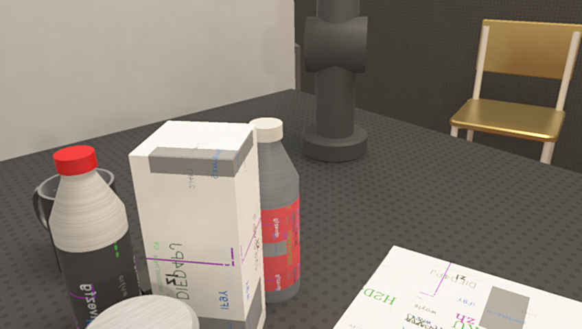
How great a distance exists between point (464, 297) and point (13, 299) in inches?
18.17

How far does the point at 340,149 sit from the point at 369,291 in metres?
0.32

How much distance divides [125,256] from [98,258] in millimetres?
26

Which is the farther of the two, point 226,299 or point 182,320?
point 226,299

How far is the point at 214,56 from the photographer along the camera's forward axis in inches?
40.48

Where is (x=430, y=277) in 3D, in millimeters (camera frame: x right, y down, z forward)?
(150, 121, 509)

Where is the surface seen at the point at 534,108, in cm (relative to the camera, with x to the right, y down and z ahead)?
(116.2, -26.7, 225.7)

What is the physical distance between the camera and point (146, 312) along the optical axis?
0.31 meters

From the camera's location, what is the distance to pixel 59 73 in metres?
0.83

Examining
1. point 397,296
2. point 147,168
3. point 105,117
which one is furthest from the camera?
point 105,117

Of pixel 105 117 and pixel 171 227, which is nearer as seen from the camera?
pixel 171 227

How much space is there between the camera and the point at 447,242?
0.57 m

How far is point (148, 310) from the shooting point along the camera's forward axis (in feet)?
1.02

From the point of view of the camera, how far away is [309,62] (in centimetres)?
73.4

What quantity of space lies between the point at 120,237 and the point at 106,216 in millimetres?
24

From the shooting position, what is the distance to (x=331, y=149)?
770mm

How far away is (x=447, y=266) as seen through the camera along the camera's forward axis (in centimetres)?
52.5
